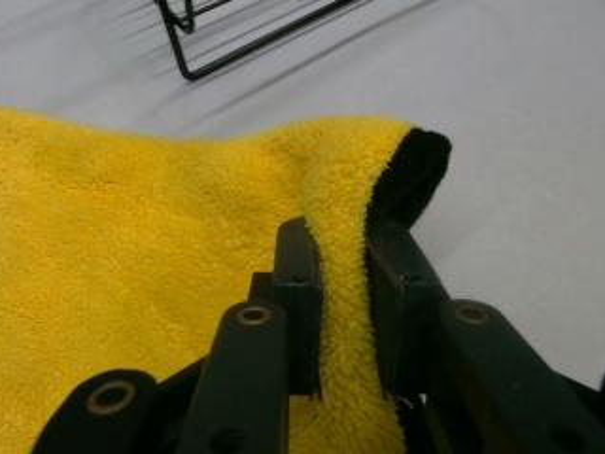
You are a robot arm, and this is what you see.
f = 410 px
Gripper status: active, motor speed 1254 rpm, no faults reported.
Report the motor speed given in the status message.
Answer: The motor speed is 1254 rpm.
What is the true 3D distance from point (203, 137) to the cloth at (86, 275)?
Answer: roughly 88 mm
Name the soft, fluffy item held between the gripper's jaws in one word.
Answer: Towel
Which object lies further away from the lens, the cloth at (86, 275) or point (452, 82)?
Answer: Farther: point (452, 82)
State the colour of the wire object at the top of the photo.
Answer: Black
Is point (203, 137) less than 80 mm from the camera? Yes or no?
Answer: no
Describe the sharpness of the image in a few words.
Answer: Slightly soft and grainy
